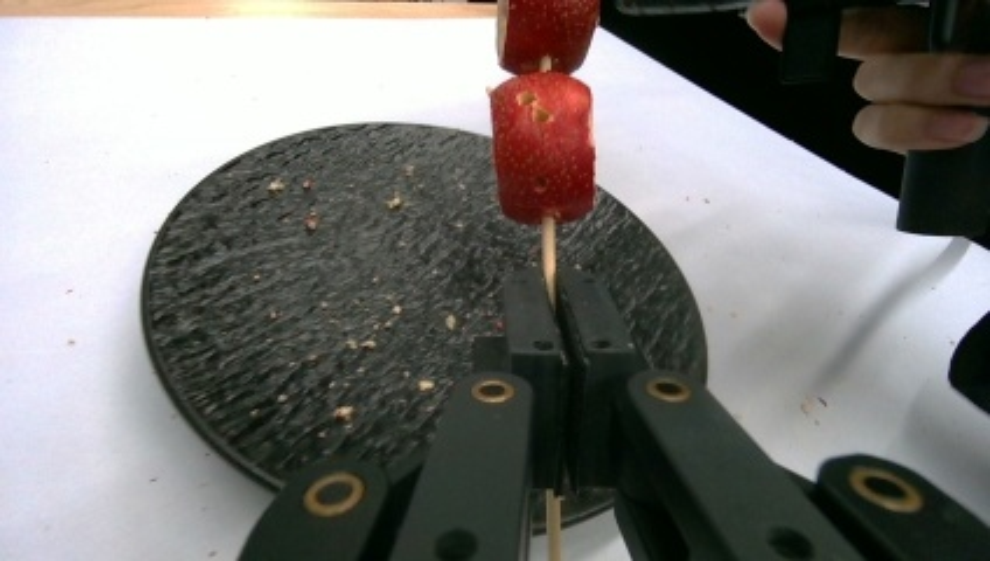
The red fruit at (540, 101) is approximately 19 millimeters in width.
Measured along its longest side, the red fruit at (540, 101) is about 27 millimeters.
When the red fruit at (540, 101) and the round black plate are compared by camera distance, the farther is the round black plate.
